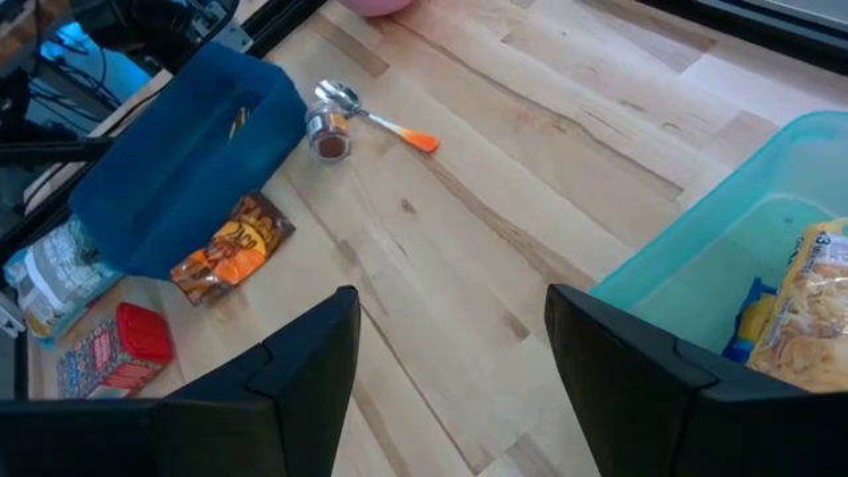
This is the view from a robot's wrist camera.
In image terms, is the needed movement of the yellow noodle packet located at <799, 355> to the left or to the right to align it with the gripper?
left
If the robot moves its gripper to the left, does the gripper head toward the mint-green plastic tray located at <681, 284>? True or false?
false
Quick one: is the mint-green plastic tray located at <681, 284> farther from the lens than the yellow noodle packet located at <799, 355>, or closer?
farther
